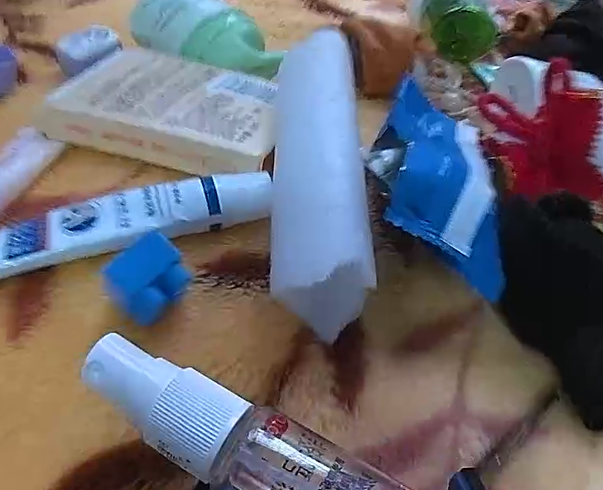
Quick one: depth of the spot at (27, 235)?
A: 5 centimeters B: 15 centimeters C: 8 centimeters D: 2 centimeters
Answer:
B
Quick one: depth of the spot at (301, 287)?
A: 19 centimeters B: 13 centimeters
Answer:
B
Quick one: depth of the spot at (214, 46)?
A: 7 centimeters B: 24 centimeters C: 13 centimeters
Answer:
B
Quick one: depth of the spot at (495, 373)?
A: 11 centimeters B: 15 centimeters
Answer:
B
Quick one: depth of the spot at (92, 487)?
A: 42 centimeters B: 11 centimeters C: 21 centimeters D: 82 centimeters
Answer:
B
